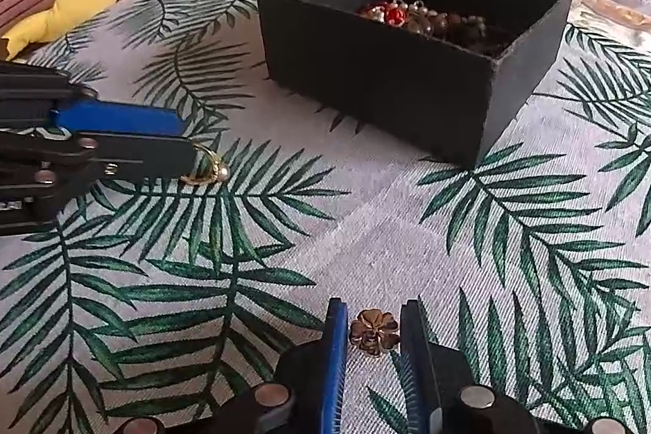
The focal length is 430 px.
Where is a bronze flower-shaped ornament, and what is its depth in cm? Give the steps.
Position in the image: (374, 330)
Endpoints: (374, 308), (374, 356)
Apparent span = 356 - 308 = 48 px
Real span ≈ 1.5 cm
Depth = focal length · real span / apparent span = 430 · 1.5 / 48 = 13.4 cm
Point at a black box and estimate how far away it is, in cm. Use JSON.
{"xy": [446, 98], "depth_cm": 16.2}
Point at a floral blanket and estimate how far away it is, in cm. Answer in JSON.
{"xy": [647, 258], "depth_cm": 15.1}
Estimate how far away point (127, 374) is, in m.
0.12
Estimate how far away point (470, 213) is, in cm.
16.7
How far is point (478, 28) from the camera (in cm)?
24.3
